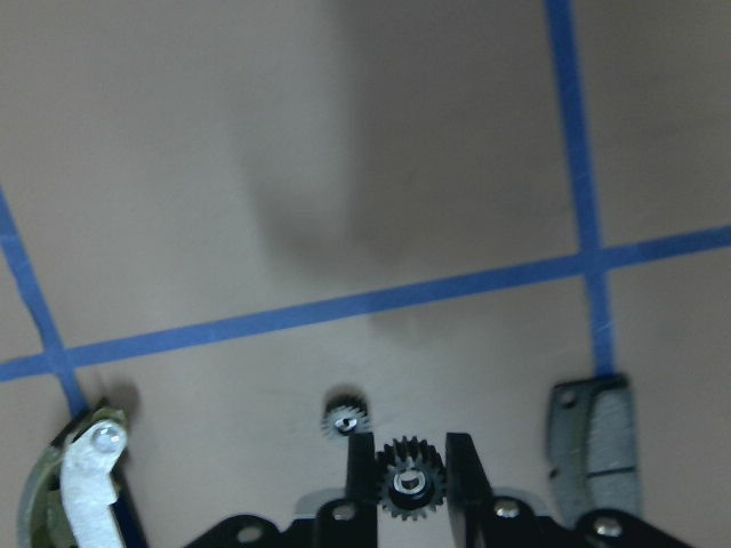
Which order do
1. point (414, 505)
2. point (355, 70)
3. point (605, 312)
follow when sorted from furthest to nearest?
point (605, 312) → point (355, 70) → point (414, 505)

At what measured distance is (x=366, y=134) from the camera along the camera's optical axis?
0.213 meters

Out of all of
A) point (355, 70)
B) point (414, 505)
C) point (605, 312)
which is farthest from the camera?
point (605, 312)

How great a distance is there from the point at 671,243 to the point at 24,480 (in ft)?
1.038

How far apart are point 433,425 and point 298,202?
0.395 feet

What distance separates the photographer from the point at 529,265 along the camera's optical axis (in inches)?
9.01

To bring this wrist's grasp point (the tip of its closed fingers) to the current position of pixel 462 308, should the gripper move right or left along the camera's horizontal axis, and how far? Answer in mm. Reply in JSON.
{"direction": "right", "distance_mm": 29}

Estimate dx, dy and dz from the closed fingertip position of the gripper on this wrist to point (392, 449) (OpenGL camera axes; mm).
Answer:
(-5, 3, -5)

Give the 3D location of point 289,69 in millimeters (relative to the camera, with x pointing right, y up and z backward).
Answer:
(-31, 81, -206)

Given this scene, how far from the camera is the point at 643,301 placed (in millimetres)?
234

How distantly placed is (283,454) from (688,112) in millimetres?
230

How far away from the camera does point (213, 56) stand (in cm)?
20.4

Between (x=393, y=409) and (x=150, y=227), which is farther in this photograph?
(x=393, y=409)

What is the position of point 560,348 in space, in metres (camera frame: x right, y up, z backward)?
(0.087, -0.033, -0.240)

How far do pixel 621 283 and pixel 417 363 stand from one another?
3.79 inches

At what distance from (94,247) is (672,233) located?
0.245m

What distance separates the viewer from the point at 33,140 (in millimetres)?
211

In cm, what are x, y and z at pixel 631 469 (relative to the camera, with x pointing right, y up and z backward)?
(12.2, -9.0, -24.5)

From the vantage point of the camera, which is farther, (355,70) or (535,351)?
(535,351)

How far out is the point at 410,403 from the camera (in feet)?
0.806

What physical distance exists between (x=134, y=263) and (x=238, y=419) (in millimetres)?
85

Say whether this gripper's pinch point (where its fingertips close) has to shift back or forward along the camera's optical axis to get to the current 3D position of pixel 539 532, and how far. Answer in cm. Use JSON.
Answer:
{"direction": "back", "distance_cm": 5.3}

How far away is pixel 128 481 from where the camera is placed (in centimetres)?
25.4

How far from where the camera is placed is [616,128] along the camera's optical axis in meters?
0.214

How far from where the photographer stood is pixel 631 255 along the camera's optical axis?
0.750 ft

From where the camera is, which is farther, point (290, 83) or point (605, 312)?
point (605, 312)

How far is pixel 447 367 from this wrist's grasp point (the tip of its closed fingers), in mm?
86
